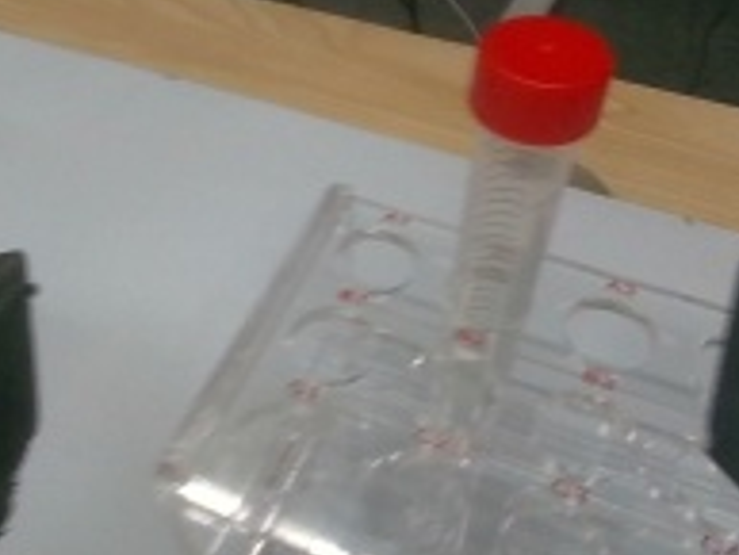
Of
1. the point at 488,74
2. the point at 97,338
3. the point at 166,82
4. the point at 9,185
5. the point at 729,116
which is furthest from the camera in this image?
the point at 729,116

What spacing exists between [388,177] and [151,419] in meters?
0.121

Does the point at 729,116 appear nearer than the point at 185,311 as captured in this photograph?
No

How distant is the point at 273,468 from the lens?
0.472 ft

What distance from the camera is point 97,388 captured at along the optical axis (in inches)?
9.20

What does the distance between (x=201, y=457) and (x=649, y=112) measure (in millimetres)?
277

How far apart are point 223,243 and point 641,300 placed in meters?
0.145

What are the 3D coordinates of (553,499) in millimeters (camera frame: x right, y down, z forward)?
(30, 37, 145)

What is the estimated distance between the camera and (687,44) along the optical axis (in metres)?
1.451

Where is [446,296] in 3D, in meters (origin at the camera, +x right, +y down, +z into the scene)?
(0.015, 0.004, 0.171)

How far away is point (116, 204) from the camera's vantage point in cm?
28.2

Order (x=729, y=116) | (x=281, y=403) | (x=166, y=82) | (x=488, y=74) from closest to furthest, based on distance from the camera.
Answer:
1. (x=488, y=74)
2. (x=281, y=403)
3. (x=166, y=82)
4. (x=729, y=116)

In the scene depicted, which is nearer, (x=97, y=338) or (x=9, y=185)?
(x=97, y=338)

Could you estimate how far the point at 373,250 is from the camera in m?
0.179

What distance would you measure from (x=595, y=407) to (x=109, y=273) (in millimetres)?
165

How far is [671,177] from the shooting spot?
0.331 m

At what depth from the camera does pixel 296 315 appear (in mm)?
165

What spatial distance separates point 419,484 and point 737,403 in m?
0.065

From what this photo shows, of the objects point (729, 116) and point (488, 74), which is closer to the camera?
point (488, 74)

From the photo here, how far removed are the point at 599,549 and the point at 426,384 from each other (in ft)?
0.131

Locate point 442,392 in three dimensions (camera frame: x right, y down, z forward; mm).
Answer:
(13, 21, 157)

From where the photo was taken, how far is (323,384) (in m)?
0.156

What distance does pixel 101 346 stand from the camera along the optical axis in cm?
24.4
